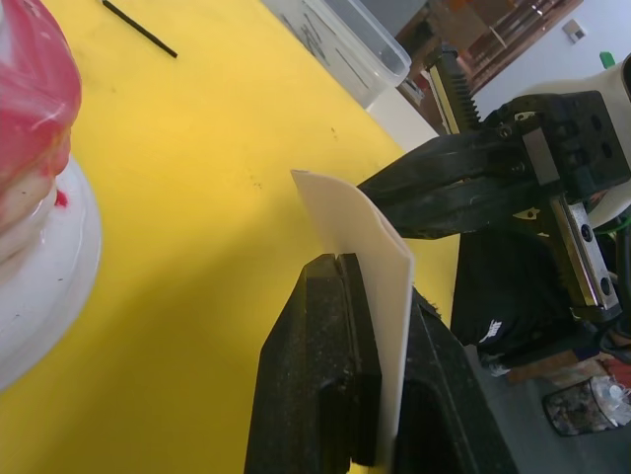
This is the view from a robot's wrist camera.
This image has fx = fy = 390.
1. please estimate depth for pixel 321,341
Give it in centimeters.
approx. 6.2 cm
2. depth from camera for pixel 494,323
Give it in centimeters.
approx. 85.7 cm
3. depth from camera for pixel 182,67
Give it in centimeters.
approx. 21.0 cm
